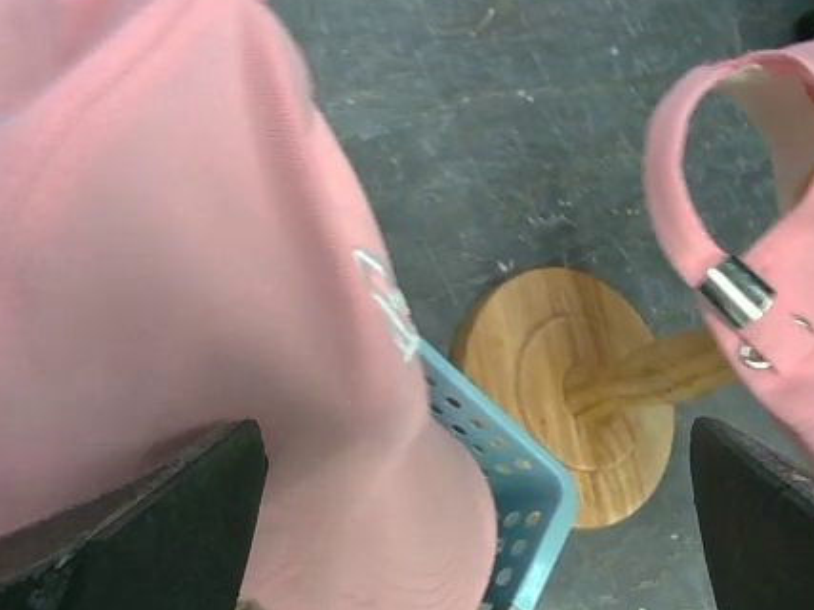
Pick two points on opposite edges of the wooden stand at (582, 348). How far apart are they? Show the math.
Real span ≈ 14.6 cm
Opposite edges: (526, 273), (666, 461)
Apparent span = √((666 - 526)² + (461 - 273)²) = 234 px
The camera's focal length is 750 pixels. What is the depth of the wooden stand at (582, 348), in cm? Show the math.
Distance from the camera = focal length × real span / apparent span = 750 × 14.6 / 234 = 46.8 cm
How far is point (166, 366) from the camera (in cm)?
14.2
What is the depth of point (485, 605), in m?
0.319
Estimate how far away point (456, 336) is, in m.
0.420
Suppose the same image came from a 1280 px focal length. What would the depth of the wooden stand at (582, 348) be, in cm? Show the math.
Distance from the camera = focal length × real span / apparent span = 1280 × 14.6 / 234 = 79.9 cm
